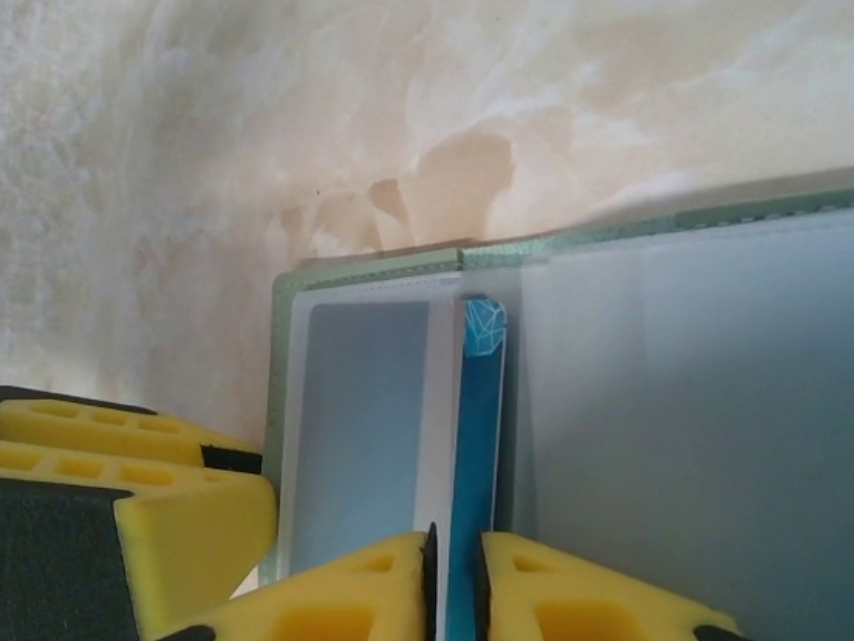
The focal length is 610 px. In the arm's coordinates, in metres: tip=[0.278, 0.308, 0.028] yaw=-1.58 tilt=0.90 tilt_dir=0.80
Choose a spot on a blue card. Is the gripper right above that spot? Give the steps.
Blue card: pixel (480, 403)
Spot straight below the gripper: (466, 559)
Error right in the picture ≈ -0.001 m
Error up in the picture ≈ 0.024 m
Picture right, in the arm's axes = (cos(yaw), sin(yaw)) = (cos(-1.58), sin(-1.58)) = (-0.009, -1.000)
Picture up, in the arm's axes = (-sin(yaw), cos(yaw)) = (1.000, -0.009)
Move = error right · picture right + error up · picture up = -0.001 · (-0.009, -1.000) + 0.024 · (1.000, -0.009) = (0.024, 0.001) m
New position = tip + move = (0.278, 0.308) + (0.024, 0.001) = (0.302, 0.309) m
Distance to move = √(0.024² + 0.001²) = 0.024 m
Lined up (within 0.02 m)? 0.024 ≥ 0.02, so no
